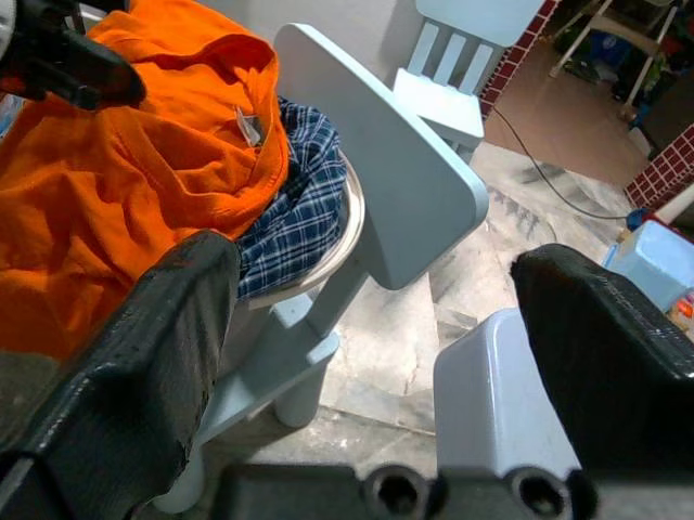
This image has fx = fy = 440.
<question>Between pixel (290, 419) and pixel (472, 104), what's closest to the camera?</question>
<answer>pixel (290, 419)</answer>
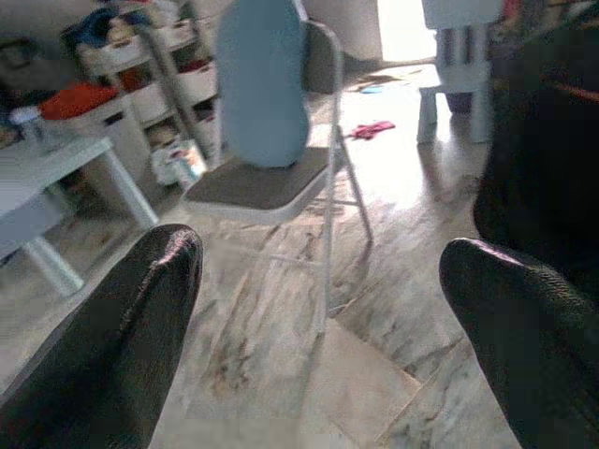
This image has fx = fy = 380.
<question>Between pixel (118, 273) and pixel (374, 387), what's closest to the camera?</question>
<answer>pixel (118, 273)</answer>
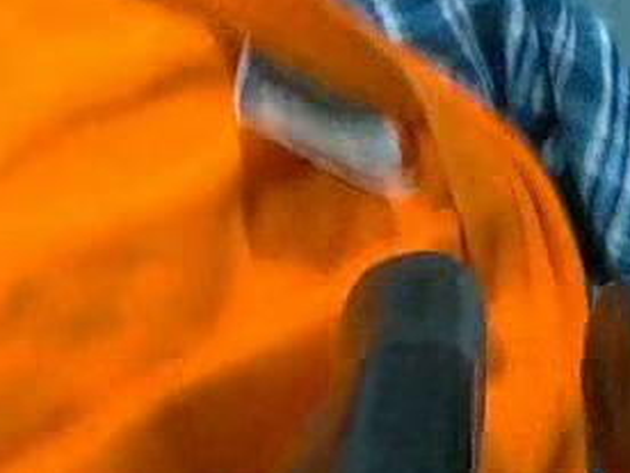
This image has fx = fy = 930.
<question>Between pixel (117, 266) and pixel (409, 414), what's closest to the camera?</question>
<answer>pixel (409, 414)</answer>
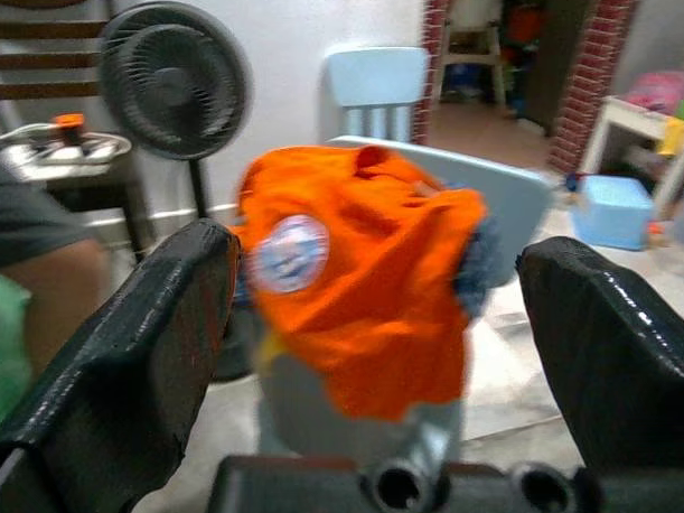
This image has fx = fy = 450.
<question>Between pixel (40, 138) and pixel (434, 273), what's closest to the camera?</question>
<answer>pixel (434, 273)</answer>
